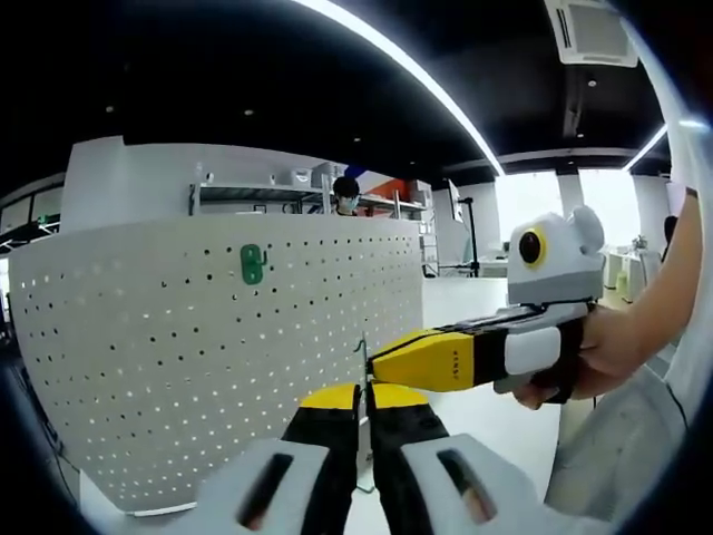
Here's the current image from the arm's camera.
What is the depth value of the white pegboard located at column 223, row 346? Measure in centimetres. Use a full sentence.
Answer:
In camera coordinates, the white pegboard located at column 223, row 346 has a depth of 21.9 cm.
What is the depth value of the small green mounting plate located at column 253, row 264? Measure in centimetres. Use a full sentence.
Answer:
In camera coordinates, the small green mounting plate located at column 253, row 264 has a depth of 24.7 cm.
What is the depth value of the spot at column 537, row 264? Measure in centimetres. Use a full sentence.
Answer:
In camera coordinates, the spot at column 537, row 264 has a depth of 12.8 cm.
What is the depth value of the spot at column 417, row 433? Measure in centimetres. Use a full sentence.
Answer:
In camera coordinates, the spot at column 417, row 433 has a depth of 6.0 cm.
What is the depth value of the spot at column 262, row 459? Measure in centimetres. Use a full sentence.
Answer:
In camera coordinates, the spot at column 262, row 459 has a depth of 4.6 cm.
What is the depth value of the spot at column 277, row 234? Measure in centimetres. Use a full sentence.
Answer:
In camera coordinates, the spot at column 277, row 234 has a depth of 26.9 cm.
